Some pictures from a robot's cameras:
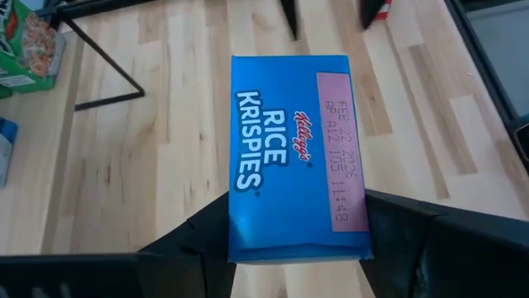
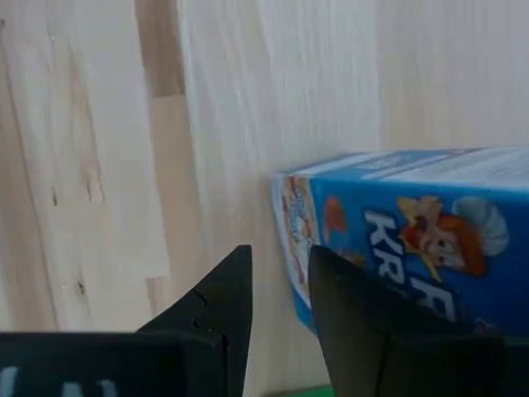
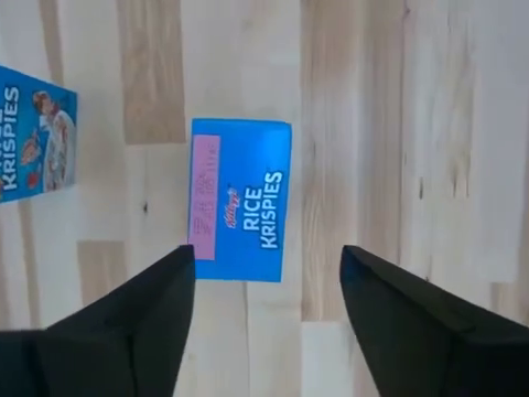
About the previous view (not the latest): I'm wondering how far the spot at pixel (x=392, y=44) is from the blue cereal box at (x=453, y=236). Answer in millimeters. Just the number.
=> 123
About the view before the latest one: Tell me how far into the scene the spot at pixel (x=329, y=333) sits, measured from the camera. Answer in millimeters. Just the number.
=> 86
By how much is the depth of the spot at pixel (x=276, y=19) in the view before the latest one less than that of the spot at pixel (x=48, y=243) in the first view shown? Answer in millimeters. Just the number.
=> 95
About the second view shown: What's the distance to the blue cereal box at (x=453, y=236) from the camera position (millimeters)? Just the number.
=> 73
